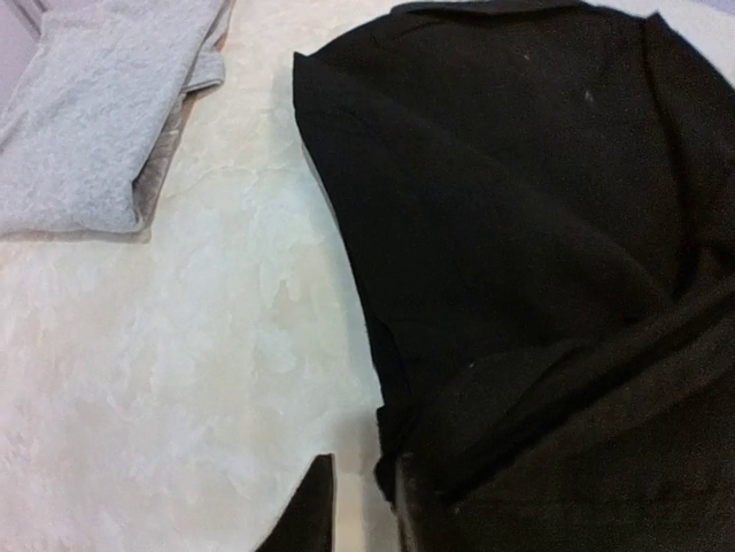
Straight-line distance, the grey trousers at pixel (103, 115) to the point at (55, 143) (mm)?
About 45 mm.
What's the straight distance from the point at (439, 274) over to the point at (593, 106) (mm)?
About 143 mm.
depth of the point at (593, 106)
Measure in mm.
About 185 mm.
